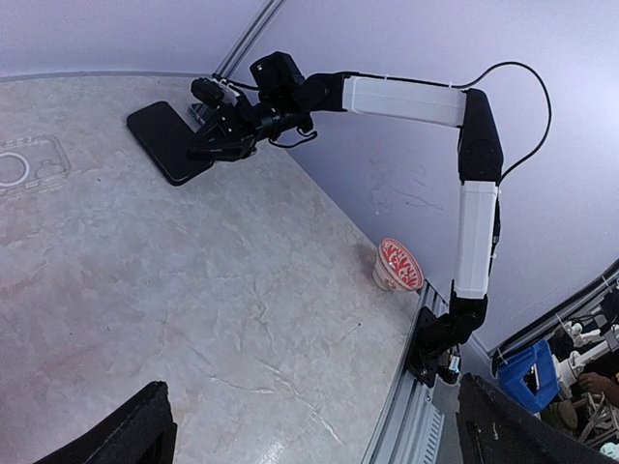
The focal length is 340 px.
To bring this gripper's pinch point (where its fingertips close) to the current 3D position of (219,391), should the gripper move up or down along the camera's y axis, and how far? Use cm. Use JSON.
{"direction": "down", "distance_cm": 10.4}

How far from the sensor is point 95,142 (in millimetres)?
389

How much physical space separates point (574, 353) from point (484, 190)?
3.869 feet

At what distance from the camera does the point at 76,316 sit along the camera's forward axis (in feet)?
0.82

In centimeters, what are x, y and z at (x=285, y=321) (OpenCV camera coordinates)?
(-3.1, 11.2, 42.3)

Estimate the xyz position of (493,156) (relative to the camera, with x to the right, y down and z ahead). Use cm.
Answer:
(24.4, -10.2, 40.5)

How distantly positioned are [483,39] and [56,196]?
30.61 inches

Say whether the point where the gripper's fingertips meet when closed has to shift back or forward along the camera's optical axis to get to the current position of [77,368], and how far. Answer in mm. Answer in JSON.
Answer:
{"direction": "forward", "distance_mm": 130}

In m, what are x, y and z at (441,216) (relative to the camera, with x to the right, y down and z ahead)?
(0.293, -0.037, 0.729)

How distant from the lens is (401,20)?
0.62m

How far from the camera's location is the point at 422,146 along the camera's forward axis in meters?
0.70

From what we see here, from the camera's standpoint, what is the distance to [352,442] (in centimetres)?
35.7

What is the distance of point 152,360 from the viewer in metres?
0.28

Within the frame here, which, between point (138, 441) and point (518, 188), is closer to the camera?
point (138, 441)

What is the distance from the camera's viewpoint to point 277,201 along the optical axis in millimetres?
588

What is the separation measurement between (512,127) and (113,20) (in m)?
0.79

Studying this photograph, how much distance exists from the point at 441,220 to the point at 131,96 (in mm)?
680

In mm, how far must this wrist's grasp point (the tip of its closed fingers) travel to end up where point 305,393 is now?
303

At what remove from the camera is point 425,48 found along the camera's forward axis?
24.63 inches

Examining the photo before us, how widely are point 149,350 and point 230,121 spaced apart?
339 millimetres

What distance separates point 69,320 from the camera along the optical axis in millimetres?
245

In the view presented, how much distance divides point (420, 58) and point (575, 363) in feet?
4.18

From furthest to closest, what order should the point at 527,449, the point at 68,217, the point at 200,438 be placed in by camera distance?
the point at 68,217
the point at 200,438
the point at 527,449

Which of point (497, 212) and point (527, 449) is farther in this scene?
point (497, 212)

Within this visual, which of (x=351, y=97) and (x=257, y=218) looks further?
(x=257, y=218)

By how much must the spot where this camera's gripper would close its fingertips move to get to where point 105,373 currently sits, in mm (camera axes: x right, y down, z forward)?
(-177, 70, 146)

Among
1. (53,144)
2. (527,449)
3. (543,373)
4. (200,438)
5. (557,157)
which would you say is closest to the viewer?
(527,449)
